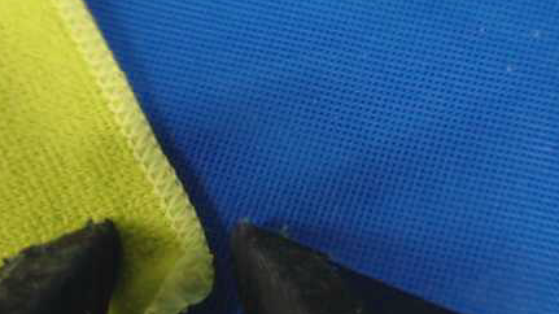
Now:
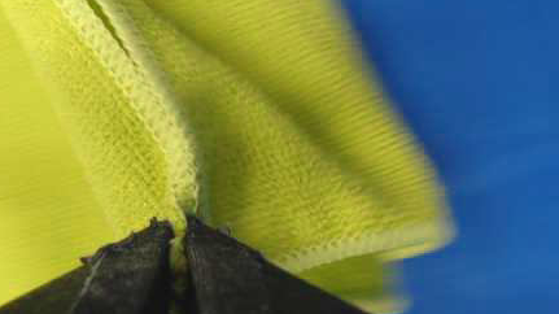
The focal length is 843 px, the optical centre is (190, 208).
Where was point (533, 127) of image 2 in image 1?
out of view
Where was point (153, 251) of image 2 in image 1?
on the gripper
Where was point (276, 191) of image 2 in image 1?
out of view
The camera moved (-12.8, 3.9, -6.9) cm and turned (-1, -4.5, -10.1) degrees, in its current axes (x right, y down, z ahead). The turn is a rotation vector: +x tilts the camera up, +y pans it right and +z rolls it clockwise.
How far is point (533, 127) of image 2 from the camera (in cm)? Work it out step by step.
Same point in image 1: out of view, so can't triangulate
Depth by eye ≈ 24.9 cm
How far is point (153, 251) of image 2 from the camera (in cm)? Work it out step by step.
Same point in image 1: it moves with the camera, so can't triangulate
Depth by eye ≈ 13.1 cm
